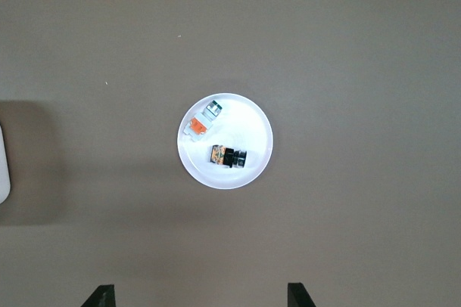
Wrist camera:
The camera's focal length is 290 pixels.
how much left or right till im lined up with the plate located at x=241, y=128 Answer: right 56 mm
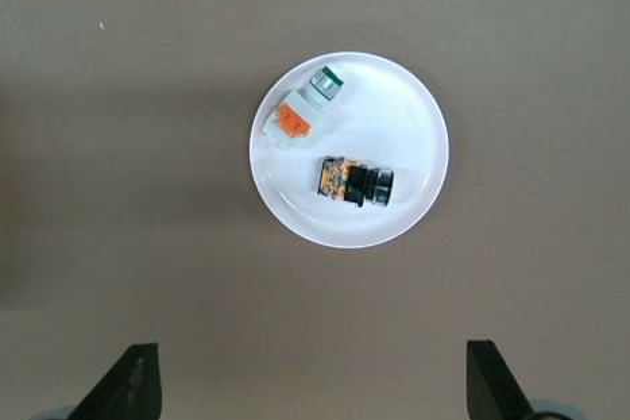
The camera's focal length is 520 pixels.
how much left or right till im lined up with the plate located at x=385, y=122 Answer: right 49 mm
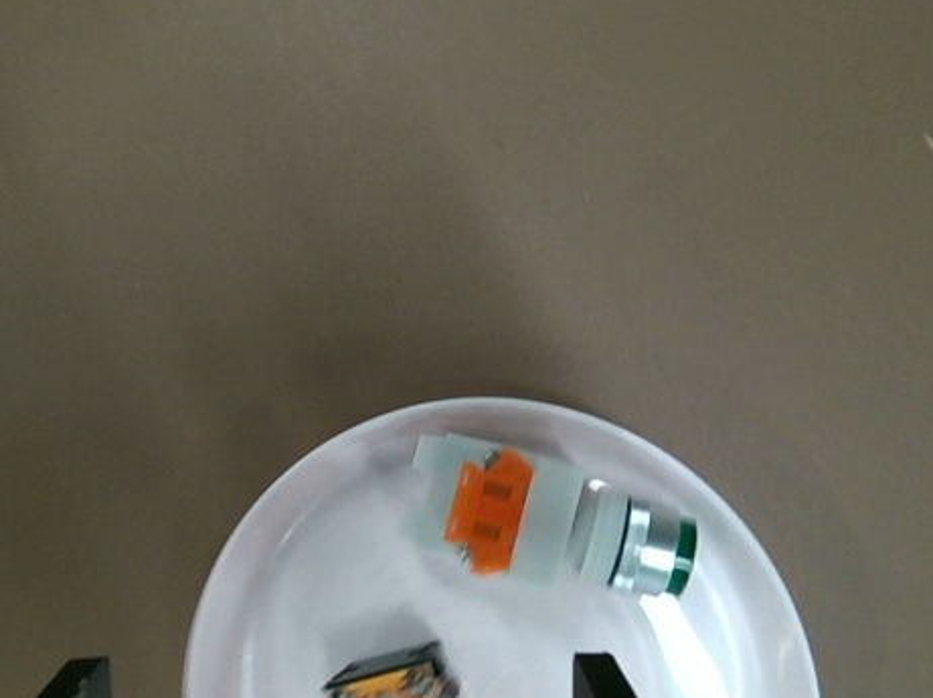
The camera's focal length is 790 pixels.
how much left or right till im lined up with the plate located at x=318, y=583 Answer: left 12 mm
